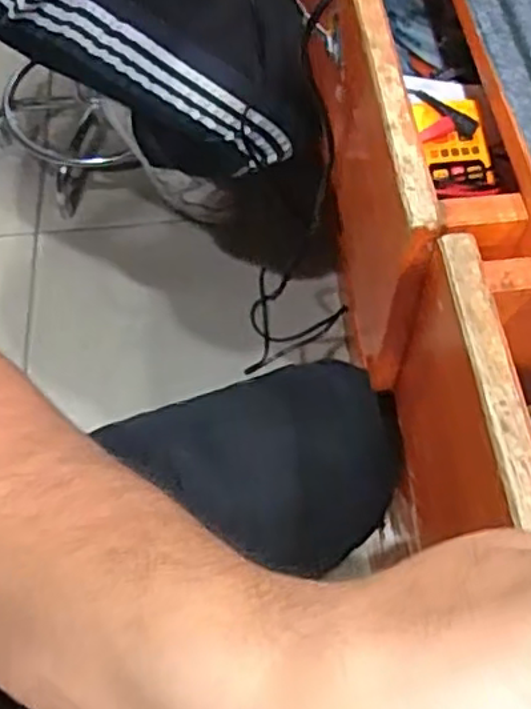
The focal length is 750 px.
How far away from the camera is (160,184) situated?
1224mm

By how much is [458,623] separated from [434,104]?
391mm

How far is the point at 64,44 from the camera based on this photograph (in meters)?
0.756

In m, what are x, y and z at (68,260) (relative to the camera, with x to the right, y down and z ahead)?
(-0.319, -0.165, 1.256)

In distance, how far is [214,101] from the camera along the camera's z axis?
2.351 ft

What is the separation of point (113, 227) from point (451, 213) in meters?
0.982

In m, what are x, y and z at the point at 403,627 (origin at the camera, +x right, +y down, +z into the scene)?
(0.028, 0.050, 0.158)

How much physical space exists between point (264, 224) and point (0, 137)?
1.727 feet

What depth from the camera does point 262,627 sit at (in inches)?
6.93

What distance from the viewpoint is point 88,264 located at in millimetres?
1249

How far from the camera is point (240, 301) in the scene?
1.279 metres

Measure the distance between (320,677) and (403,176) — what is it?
253mm

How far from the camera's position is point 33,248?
4.176 feet

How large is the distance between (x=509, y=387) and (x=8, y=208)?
119.8cm

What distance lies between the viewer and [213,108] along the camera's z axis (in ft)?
2.366

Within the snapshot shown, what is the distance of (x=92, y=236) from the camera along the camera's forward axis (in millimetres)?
1289

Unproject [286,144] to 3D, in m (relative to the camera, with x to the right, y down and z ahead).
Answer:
(0.021, -0.221, 0.752)
